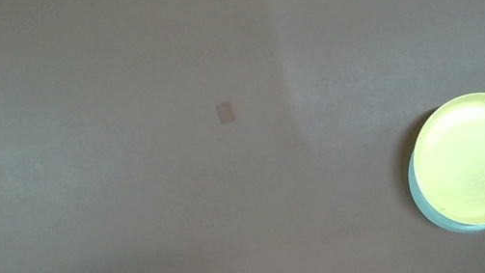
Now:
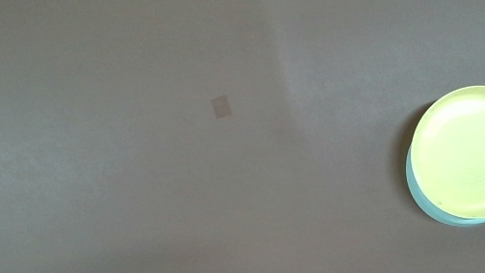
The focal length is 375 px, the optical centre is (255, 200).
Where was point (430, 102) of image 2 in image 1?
[432, 109]
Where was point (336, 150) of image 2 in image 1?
[338, 155]
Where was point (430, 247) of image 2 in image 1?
[432, 253]
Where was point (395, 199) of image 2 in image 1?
[398, 204]
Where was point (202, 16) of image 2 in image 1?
[206, 23]
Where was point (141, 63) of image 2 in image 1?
[146, 68]
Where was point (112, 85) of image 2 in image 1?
[117, 90]
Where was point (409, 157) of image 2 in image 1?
[411, 163]
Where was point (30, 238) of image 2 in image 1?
[34, 242]
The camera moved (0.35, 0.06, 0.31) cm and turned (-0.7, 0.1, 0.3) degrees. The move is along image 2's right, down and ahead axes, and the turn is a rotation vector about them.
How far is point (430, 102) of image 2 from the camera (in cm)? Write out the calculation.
In image 1: (432, 109)
Lens distortion: small
With the camera's turn undone = (432, 109) rotated by (0.7, -0.1, -0.3) degrees = (431, 103)
Shift in x = 431 − 430 = 1 px, too small to triangulate
Depth ≈ 54.4 cm
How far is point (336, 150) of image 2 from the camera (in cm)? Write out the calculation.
In image 1: (338, 155)
Lens distortion: small
With the camera's turn undone = (338, 155) rotated by (0.7, -0.1, -0.3) degrees = (337, 150)
Shift in x = 337 − 336 = 1 px, too small to triangulate
Depth ≈ 55.2 cm
